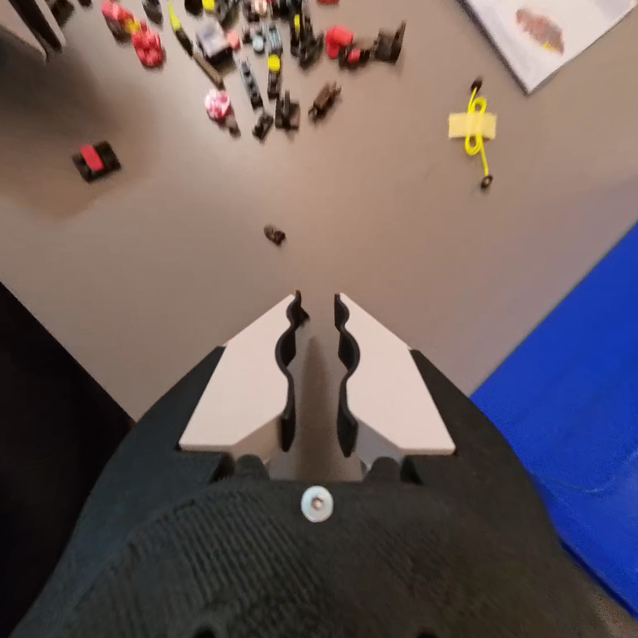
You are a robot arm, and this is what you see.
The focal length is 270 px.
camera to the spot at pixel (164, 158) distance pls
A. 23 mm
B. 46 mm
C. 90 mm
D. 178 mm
D

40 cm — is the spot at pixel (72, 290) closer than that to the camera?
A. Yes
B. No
A

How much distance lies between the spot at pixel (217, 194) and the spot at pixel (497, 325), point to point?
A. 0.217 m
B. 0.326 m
A

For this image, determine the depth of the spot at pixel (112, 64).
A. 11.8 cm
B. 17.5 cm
B

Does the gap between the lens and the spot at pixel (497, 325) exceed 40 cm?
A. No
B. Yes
A

